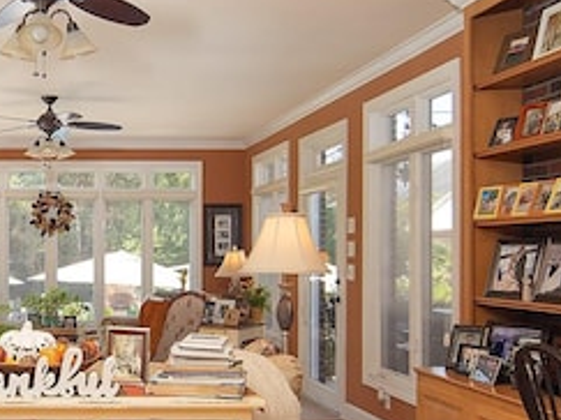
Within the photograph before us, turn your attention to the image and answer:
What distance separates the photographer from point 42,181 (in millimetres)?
10527

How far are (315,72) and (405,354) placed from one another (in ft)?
7.76

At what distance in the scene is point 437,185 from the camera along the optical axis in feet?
20.6

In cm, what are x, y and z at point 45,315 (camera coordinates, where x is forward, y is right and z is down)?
(781, -219, 97)

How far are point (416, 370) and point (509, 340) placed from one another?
1.73 feet

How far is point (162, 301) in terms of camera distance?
806 centimetres

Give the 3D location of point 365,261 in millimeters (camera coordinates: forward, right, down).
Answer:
(7139, 660, 429)

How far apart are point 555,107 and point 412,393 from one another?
101 inches

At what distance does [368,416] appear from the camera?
6.95 meters

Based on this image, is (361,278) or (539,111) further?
(361,278)

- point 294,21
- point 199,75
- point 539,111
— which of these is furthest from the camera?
point 199,75

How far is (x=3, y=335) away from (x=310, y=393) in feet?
19.4

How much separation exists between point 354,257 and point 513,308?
9.70 ft

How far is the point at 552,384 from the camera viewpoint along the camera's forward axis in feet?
10.1

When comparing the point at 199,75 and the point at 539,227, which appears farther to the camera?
the point at 199,75

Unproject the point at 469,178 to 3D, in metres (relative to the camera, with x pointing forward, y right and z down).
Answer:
(4.77, 0.95, -0.14)

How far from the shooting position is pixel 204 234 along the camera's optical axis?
35.4 ft

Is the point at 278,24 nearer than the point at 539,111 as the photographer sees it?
No

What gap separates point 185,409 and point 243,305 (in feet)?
18.4

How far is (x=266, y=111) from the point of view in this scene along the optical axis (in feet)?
29.6

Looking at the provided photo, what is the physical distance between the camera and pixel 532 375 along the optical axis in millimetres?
3104

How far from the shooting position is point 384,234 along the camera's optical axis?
708cm

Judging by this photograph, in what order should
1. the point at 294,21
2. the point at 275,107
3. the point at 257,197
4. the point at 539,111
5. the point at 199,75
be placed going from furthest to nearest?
the point at 257,197, the point at 275,107, the point at 199,75, the point at 294,21, the point at 539,111
